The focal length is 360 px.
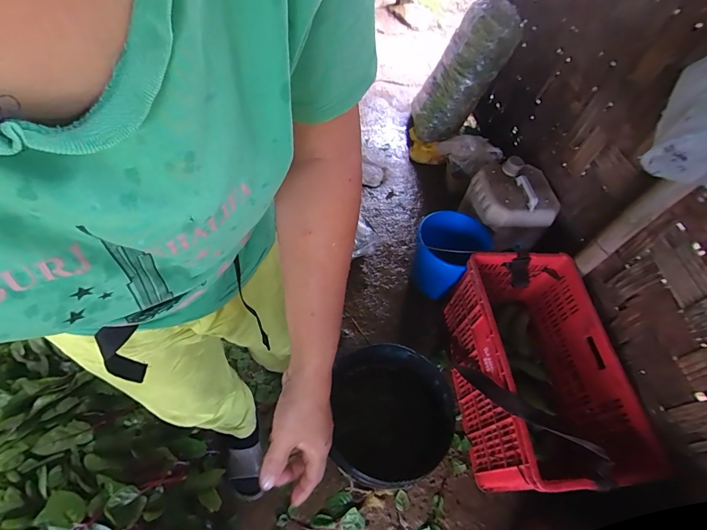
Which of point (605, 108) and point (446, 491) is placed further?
point (605, 108)

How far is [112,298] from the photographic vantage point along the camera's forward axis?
0.237 meters

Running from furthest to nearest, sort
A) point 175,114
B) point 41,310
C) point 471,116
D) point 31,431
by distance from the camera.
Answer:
point 471,116, point 31,431, point 41,310, point 175,114

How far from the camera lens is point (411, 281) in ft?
4.723

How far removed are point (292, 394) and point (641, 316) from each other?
942 mm

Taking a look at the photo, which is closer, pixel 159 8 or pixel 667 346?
pixel 159 8

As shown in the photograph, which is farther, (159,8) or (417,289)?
(417,289)

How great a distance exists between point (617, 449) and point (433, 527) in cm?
52.3

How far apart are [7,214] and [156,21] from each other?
0.370 ft

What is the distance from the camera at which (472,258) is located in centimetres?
108.4

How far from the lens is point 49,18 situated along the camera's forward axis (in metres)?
0.127

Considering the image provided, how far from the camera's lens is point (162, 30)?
0.459 ft

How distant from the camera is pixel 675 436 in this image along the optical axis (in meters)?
0.797

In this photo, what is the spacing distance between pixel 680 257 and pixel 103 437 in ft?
4.504

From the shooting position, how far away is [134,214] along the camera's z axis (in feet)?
0.613

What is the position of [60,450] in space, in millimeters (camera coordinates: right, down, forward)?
(-632, 399, 778)

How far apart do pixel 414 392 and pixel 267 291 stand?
1.680 ft

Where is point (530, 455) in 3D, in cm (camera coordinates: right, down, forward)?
(39.6, 42.7, 81.0)

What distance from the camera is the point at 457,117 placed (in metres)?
1.875

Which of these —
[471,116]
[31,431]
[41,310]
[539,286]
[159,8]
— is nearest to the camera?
[159,8]

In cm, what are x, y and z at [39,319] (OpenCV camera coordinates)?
(-17.8, 3.1, 20.5)

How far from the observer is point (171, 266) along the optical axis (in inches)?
10.06

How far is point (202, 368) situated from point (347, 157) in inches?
19.92
